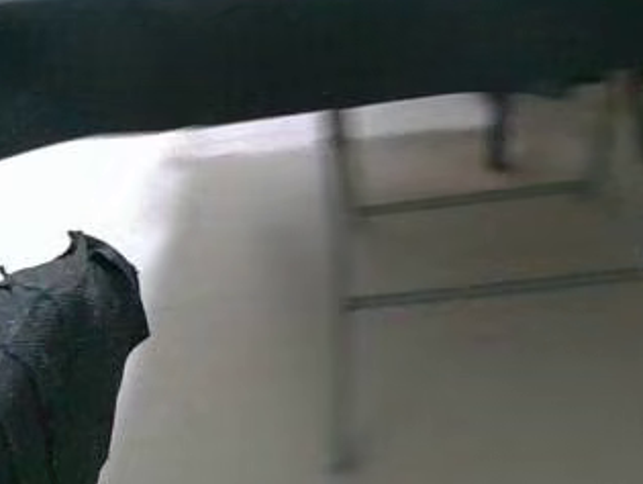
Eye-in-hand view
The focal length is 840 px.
Where along the depth axis is the spot at (x=58, y=286), counting from the camera in cm? No need to be exact. Just the number.
9
Where along the depth axis is the spot at (x=82, y=370), counting from the camera in cm? No need to be exact. Just the number.
9
Where along the depth axis is the spot at (x=1, y=419), counting from the camera in cm? No need to be exact. Just the number.
7
Where along the depth axis is the spot at (x=52, y=352), counting from the camera in cm? No need to be exact. Just the number.
8
Where along the depth axis is the spot at (x=74, y=397), counting from the camera in cm? No need to be exact. Just the number.
8
Where along the depth axis is the spot at (x=17, y=474), counting from the camera in cm? No need to be exact. Just the number.
7
What distance is there between the spot at (x=52, y=352) and the spot at (x=1, y=419) in cm? No need to be exact. Just the number.
1
What is the true 3D distance from the spot at (x=58, y=286) to the spot at (x=82, y=370) in cm? No need to be exact. Just the number.
1
